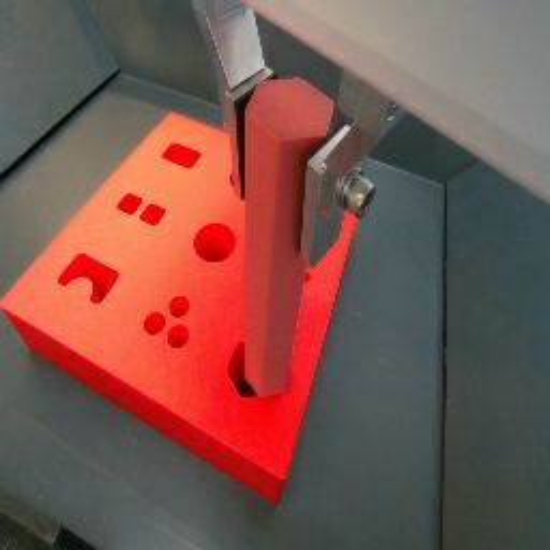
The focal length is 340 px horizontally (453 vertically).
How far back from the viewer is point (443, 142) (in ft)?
1.367

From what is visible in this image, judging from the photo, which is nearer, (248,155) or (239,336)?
(248,155)

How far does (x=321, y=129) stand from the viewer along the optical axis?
127 millimetres

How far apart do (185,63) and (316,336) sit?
38.1 centimetres

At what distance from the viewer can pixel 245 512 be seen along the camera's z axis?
0.236m

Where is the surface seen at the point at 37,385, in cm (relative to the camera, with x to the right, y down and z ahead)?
(-18.7, 6.7, 26.9)

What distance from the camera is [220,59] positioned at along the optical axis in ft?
0.443

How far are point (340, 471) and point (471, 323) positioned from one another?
0.159m

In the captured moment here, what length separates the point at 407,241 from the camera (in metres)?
0.381

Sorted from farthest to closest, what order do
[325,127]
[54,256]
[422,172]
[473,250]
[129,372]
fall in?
[422,172], [473,250], [54,256], [129,372], [325,127]

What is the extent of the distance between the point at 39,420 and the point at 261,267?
0.215 meters

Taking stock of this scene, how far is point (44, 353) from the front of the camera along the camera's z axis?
0.881ft

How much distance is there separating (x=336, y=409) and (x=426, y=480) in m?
0.077

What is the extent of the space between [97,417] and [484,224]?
39.2 centimetres

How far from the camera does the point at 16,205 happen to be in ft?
1.195

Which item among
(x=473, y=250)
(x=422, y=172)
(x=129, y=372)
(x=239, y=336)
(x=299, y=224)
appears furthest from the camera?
(x=422, y=172)

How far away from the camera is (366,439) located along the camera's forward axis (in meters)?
0.267

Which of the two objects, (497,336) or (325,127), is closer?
(325,127)

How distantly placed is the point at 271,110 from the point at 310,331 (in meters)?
0.150

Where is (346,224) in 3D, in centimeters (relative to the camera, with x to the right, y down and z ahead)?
(7.3, -3.6, 31.5)

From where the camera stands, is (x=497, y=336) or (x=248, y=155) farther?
(x=497, y=336)

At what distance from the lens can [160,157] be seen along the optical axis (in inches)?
13.49

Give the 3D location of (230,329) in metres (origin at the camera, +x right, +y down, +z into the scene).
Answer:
(-0.028, 0.031, 0.250)
